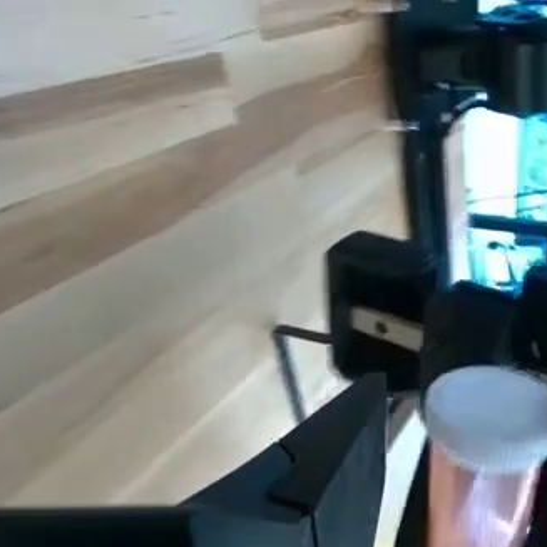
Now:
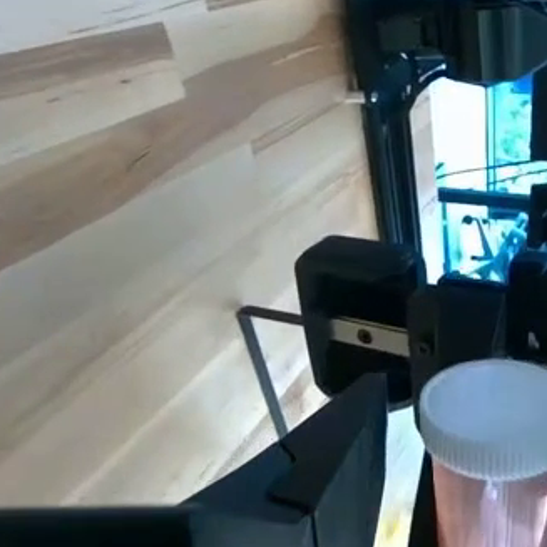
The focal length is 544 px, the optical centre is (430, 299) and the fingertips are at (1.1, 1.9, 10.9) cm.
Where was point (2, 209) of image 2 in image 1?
[61, 227]
